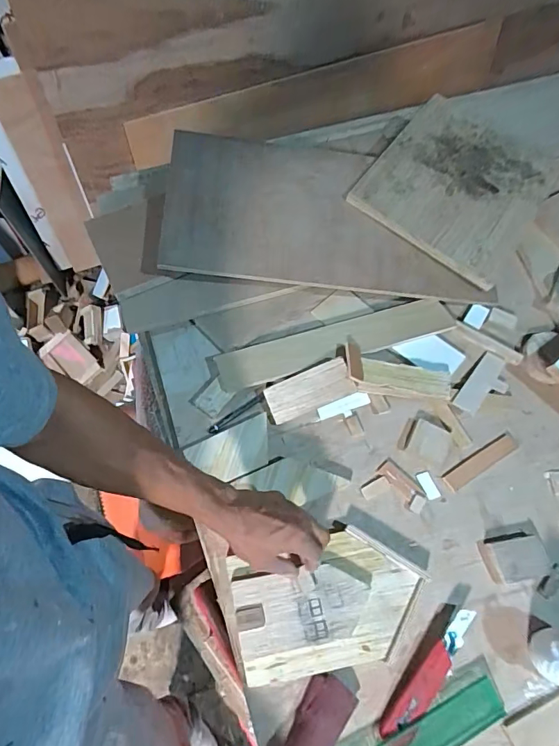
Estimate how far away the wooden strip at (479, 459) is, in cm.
62.5
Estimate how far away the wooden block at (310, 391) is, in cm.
64.2
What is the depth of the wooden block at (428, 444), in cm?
61.8
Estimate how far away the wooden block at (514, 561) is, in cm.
55.9
